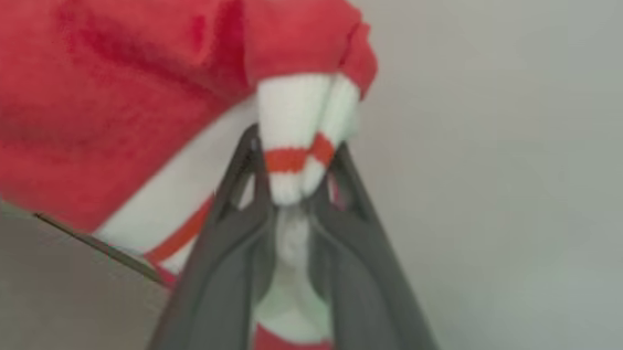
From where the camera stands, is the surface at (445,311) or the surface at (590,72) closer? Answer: The surface at (590,72) is nearer the lens.
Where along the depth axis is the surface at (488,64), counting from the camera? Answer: Somewhere near 296 mm.
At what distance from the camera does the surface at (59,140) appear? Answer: About 129 mm from the camera.
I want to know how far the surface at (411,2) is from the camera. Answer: Depth: 285 mm.
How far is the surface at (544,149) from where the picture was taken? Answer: Its depth is about 324 mm.
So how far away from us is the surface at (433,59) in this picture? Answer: 305 mm.
